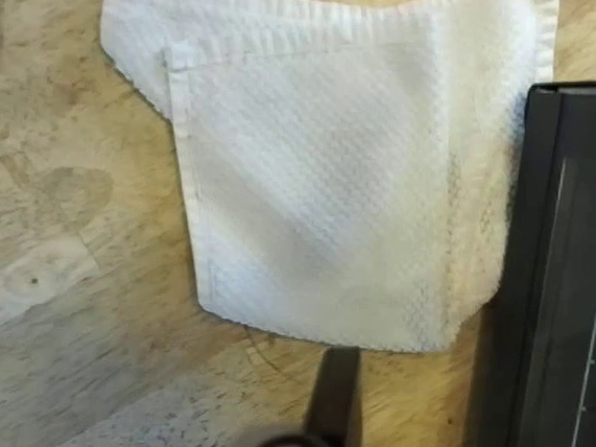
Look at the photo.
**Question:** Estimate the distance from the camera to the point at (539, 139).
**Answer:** 37.5cm

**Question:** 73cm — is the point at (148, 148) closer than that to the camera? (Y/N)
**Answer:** Y

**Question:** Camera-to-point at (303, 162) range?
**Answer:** 37.3cm

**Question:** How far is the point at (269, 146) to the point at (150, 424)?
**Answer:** 15.1cm

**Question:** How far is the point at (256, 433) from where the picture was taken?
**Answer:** 40.7cm

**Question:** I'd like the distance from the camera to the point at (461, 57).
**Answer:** 38.1cm

